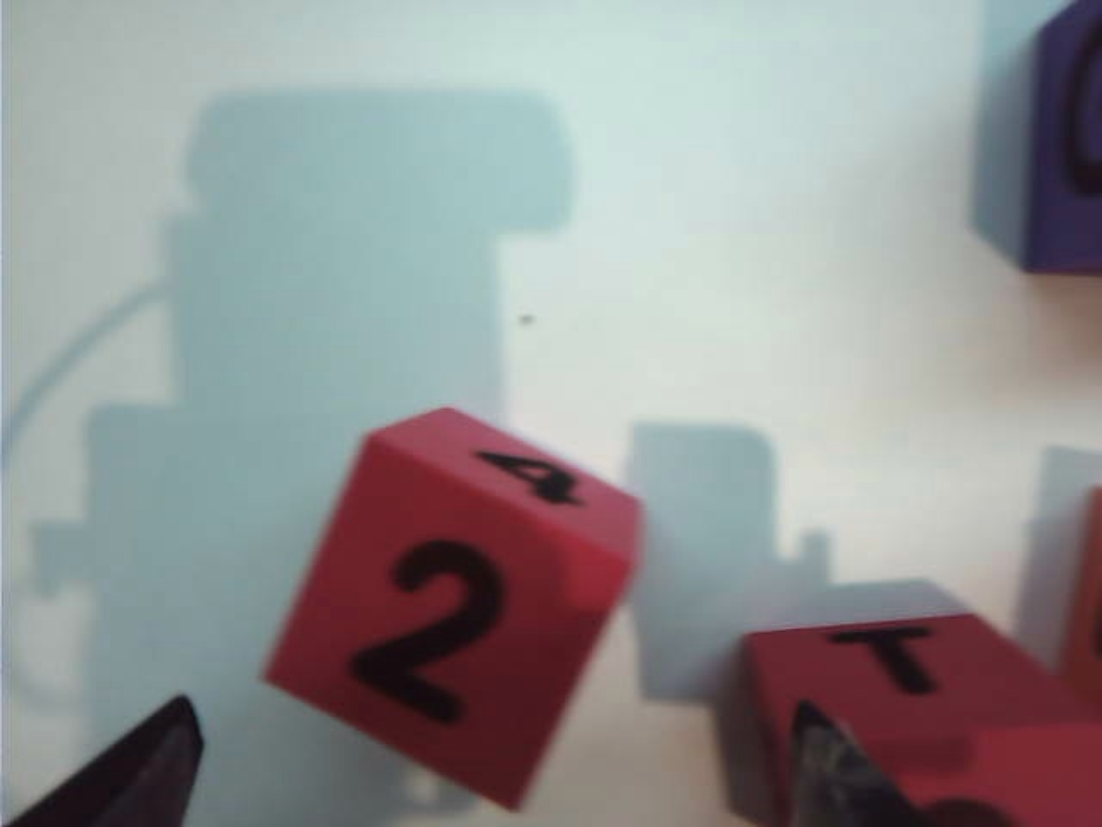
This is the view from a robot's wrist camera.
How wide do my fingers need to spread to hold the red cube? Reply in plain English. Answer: Probably around 0.050 metres.
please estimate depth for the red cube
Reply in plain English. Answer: Depth: 0.134 metres.
